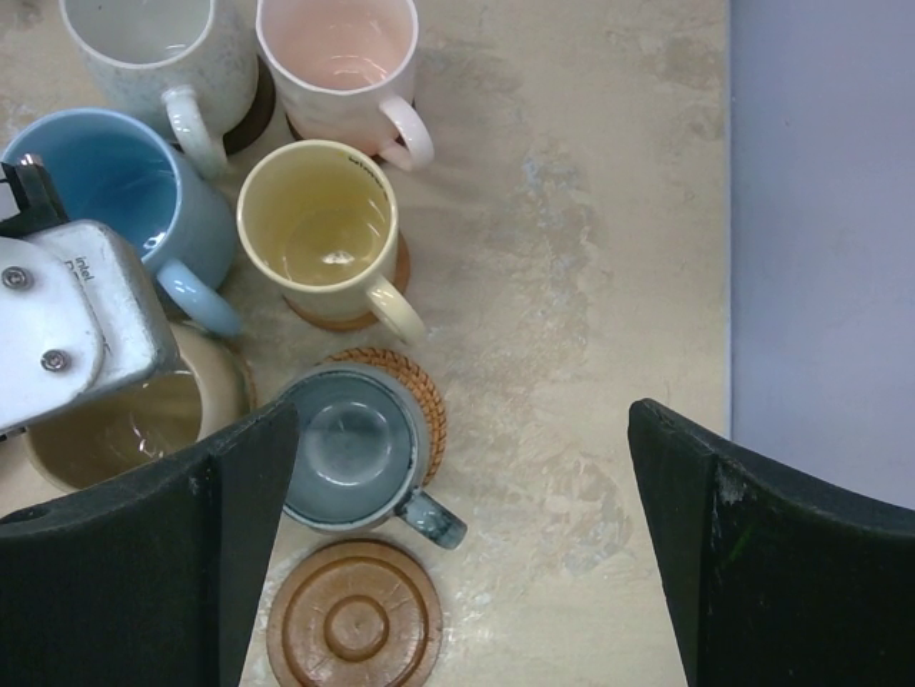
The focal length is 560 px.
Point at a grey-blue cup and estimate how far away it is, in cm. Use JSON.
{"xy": [360, 471], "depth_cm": 35.8}
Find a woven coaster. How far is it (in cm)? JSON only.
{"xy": [405, 365], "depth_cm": 38.0}
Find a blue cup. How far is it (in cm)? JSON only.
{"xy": [119, 178], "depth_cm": 35.0}
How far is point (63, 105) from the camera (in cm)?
37.5
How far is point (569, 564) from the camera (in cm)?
38.4
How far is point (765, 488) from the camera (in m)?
0.085
